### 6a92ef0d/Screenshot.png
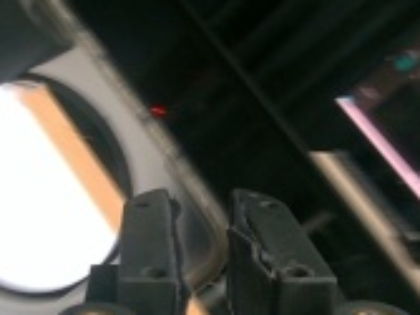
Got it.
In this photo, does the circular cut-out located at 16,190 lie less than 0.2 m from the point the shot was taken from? No.
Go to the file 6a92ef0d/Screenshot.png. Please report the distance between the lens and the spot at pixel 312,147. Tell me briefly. Around 2.08 m.
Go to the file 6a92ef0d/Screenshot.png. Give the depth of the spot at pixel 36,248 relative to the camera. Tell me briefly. Looks like 0.36 m.
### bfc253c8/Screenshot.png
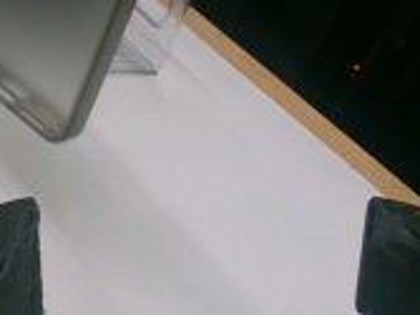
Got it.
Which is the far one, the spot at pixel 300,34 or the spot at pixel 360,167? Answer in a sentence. The spot at pixel 300,34 is the more distant one.
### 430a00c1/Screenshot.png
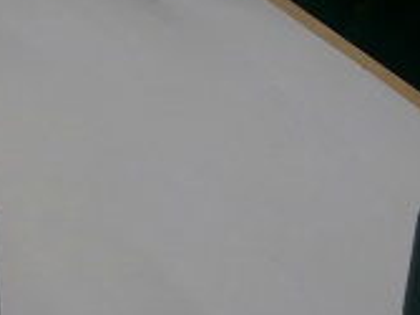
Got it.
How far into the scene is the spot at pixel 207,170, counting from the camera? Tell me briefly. Looks like 0.26 m.
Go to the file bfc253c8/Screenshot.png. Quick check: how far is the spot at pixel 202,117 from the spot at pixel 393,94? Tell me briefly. Close to 1.75 m.
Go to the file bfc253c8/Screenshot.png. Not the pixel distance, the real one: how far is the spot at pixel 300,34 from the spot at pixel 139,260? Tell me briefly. Best guess: 1.41 m.
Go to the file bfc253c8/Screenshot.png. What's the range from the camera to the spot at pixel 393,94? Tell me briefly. About 2.03 m.
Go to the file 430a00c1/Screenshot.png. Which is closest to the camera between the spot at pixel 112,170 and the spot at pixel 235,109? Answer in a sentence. The spot at pixel 112,170 is nearer.
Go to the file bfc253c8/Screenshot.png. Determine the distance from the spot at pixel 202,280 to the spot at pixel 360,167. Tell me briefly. Somewhere around 0.30 m.
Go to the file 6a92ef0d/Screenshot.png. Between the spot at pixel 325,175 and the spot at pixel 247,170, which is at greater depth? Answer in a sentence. The spot at pixel 247,170 is more distant.
